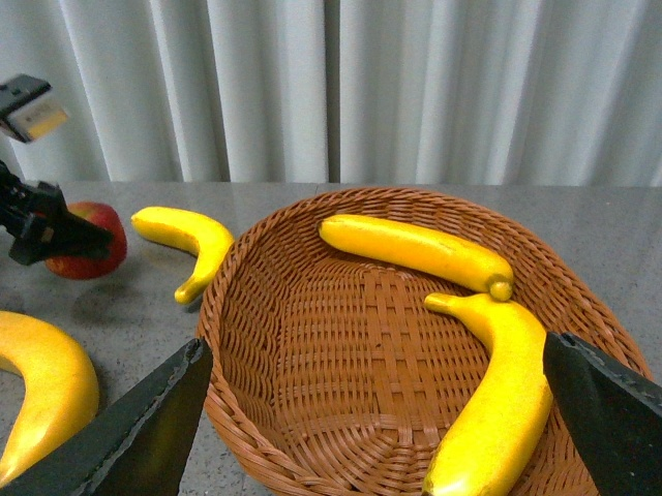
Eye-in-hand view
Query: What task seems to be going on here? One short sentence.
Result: The robot seems to be sorting fruit into or out of the basket.
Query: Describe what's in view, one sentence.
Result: A wicker basket with bananas in and around it sits on a grey surface in front of a pale curtain, with a black gripper at a round red fruit on the left.
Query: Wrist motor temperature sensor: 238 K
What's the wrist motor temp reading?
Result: 238 K
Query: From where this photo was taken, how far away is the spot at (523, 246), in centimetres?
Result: about 34.5 cm
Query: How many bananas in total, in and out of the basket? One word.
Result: Four
